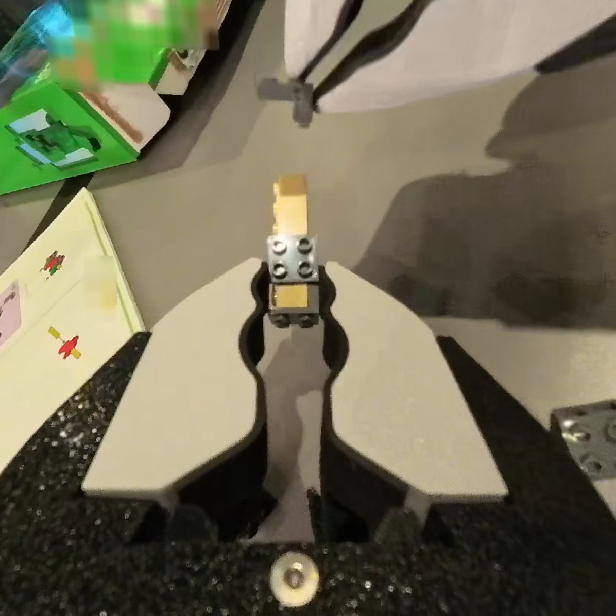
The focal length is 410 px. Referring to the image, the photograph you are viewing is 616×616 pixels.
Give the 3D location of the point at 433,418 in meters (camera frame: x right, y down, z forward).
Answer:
(0.023, 0.020, 0.077)

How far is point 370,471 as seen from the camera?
0.224 ft

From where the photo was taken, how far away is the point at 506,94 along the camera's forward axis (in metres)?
0.182

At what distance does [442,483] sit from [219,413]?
3.9cm

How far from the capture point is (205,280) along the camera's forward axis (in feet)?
0.719

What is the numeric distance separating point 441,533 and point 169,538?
3.9 cm

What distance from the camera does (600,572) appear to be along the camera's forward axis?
0.057 m

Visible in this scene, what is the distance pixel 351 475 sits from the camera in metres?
0.072

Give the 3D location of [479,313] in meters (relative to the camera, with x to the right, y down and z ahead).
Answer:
(0.059, 0.001, 0.145)

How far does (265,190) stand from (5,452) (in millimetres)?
210

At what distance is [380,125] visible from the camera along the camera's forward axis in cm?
21.0

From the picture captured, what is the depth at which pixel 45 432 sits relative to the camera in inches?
2.79

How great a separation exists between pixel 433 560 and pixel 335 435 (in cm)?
2.4

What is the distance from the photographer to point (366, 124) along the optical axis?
21.5 cm

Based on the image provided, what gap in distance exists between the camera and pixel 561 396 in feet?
0.407

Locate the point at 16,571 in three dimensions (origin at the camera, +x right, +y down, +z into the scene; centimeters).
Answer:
(-3.8, 3.4, 5.3)

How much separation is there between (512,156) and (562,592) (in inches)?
6.17
